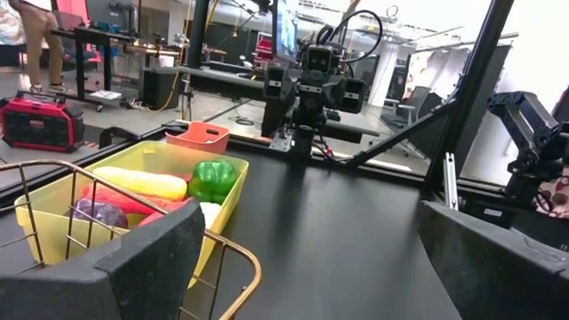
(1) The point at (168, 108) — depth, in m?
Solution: 4.03
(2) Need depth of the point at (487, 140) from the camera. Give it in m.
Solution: 3.69
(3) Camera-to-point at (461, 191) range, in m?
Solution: 0.77
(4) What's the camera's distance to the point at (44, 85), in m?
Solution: 3.69
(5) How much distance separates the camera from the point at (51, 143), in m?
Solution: 2.54
